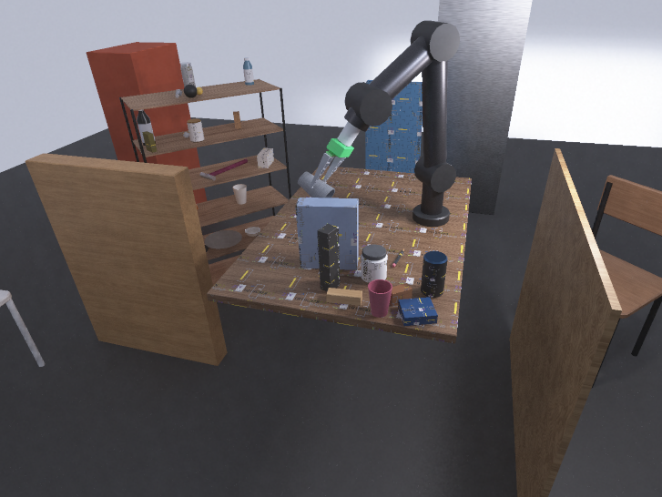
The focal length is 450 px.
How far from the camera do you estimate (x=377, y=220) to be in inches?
66.16

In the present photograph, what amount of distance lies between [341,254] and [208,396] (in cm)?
119.2

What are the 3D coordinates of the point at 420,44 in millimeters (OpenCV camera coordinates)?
(262, -599, 1304)

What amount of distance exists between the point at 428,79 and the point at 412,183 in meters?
0.638

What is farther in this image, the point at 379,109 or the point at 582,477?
the point at 582,477

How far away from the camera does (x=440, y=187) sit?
1.554 metres

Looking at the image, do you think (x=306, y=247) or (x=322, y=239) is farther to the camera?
(x=306, y=247)

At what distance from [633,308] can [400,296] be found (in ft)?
4.178

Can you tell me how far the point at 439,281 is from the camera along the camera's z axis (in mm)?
1240

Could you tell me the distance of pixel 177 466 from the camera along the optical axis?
72.28 inches

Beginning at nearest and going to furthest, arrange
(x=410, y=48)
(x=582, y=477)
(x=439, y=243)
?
(x=410, y=48), (x=439, y=243), (x=582, y=477)

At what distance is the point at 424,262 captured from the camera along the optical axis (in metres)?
1.231

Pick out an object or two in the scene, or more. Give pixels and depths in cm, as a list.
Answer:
- cup (317, 188): 140.8 cm
- box (329, 257): 124.0 cm

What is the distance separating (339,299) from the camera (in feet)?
4.114

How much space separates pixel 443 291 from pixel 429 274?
3.25 inches

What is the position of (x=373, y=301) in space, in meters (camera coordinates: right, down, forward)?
(0.114, 0.141, 1.179)

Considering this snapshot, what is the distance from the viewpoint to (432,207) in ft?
5.296

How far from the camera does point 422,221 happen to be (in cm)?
162.5
